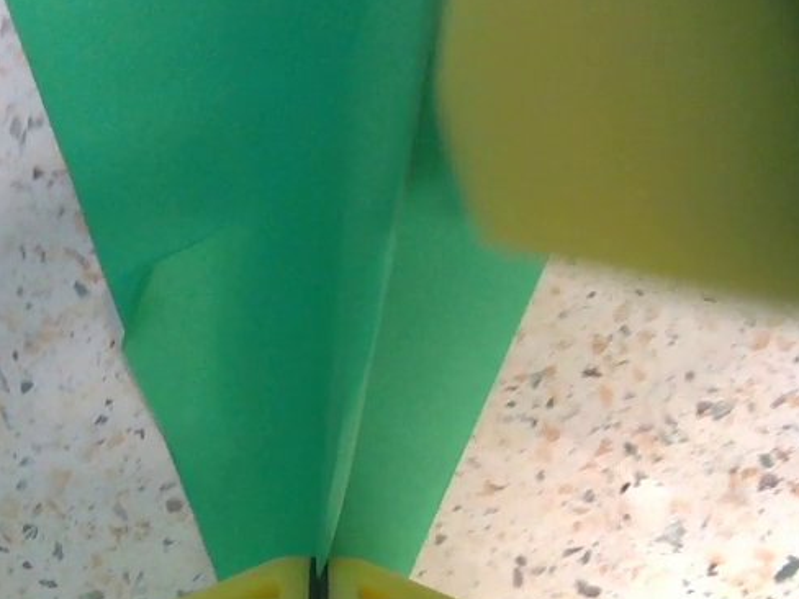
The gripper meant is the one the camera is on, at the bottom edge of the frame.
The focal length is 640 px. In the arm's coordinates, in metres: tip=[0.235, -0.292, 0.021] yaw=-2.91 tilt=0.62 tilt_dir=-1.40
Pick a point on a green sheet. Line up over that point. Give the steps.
Green sheet: at (320, 319)
Going straight down, the gripper lands at: (317, 574)
Offset right in the image ≈ 0.001 m
Offset up in the image ≈ 0.043 m
Image right, in the arm's axes = (cos(yaw), sin(yaw)) = (cos(-2.91), sin(-2.91)) = (-0.973, -0.230)
Image up, in the arm's axes = (-sin(yaw), cos(yaw)) = (0.230, -0.973)
Move = offset right × image right + offset up × image up = 0.001 × (-0.973, -0.230) + 0.043 × (0.230, -0.973) = (0.009, -0.042) m
Goal = tip + move = (0.235, -0.292) + (0.009, -0.042) = (0.244, -0.334) m
Length of the move = √(0.009² + (-0.042)²) = 0.043 m
Already lined up (within 0.02 m)? 0.043 ≥ 0.02, so no
